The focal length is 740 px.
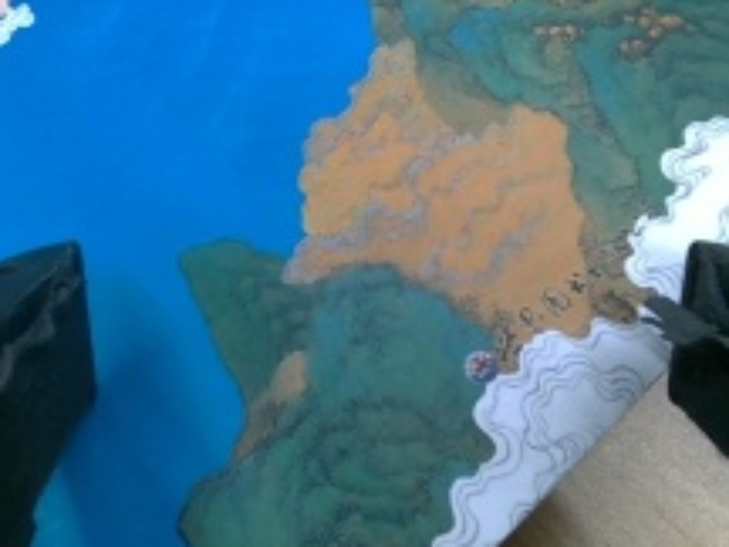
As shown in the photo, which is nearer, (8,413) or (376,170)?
(8,413)

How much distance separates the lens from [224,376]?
10.2cm

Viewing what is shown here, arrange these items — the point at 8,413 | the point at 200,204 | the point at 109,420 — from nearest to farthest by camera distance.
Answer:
the point at 8,413 < the point at 109,420 < the point at 200,204

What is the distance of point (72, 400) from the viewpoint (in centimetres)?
8.2

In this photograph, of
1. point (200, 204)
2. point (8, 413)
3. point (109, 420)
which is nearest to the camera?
point (8, 413)

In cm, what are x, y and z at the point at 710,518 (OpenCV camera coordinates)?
(5.7, 4.1, 12.9)

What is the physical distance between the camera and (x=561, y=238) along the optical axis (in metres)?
0.110

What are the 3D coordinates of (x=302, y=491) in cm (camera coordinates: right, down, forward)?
(-0.8, 2.8, 9.5)

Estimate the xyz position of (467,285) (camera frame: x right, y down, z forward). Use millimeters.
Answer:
(15, 2, 108)

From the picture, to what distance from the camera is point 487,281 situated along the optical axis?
108 mm

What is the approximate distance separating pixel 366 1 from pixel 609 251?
0.197 ft

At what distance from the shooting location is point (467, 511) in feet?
0.309

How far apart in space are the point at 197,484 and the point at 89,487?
1.5 cm

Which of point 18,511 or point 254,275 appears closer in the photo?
point 18,511

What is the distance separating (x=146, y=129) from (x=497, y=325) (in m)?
0.063

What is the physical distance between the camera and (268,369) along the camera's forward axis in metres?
0.102

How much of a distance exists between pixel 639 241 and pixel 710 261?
25 millimetres

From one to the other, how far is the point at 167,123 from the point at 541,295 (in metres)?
0.065

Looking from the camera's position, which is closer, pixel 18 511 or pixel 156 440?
pixel 18 511

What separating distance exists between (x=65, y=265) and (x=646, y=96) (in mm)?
90

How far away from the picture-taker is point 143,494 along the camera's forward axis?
92 millimetres

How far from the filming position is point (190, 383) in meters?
0.101

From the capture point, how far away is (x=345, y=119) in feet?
0.390
